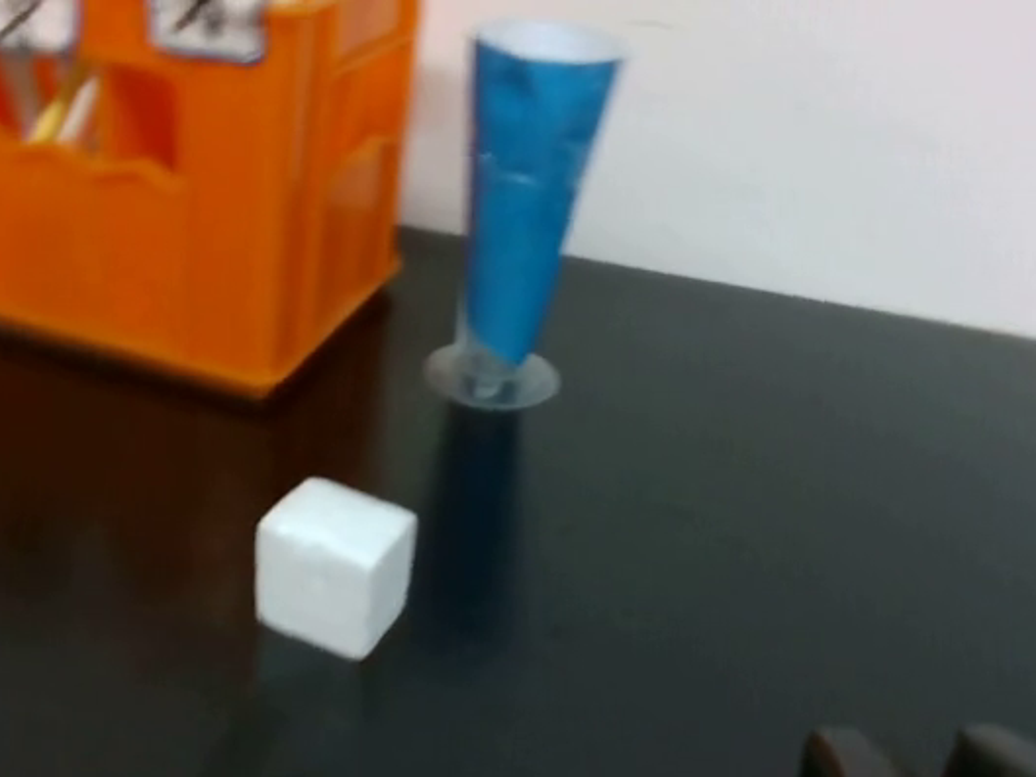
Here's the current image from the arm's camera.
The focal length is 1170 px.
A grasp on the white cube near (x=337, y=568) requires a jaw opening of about 5 cm.
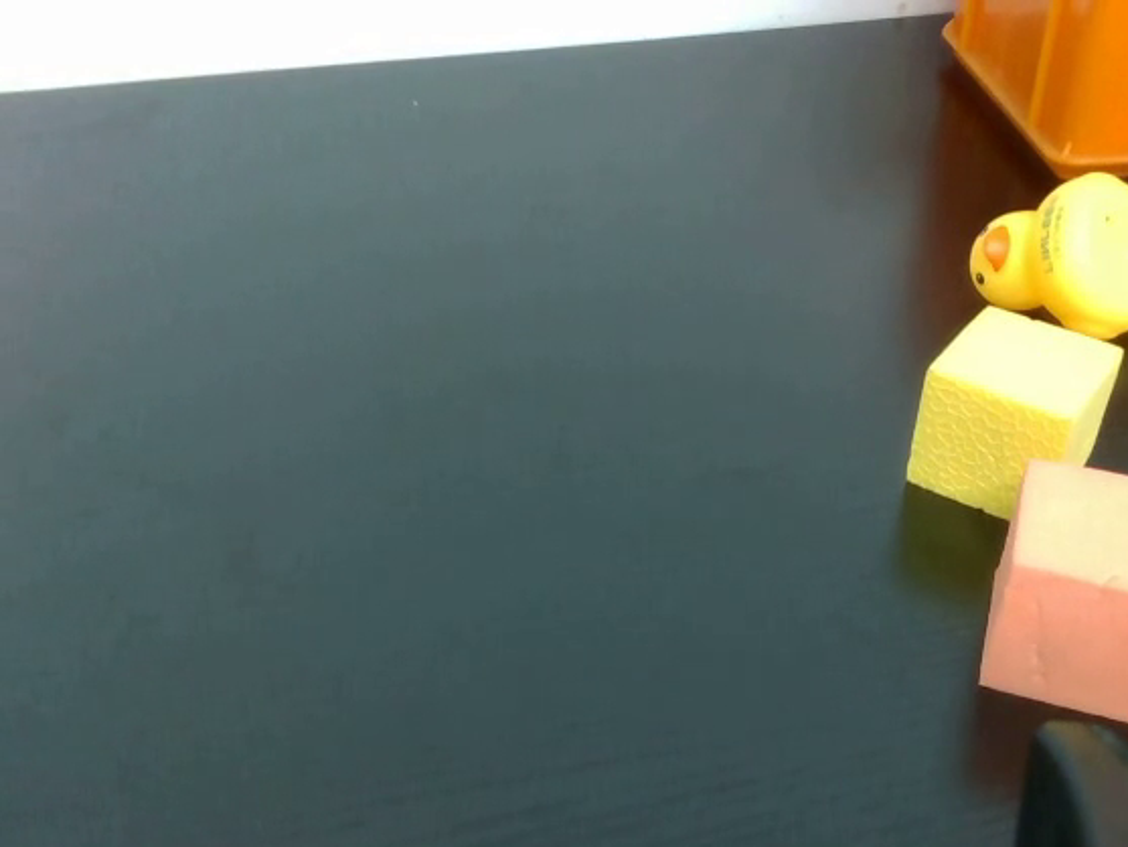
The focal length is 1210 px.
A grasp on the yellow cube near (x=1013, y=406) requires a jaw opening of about 4 cm.
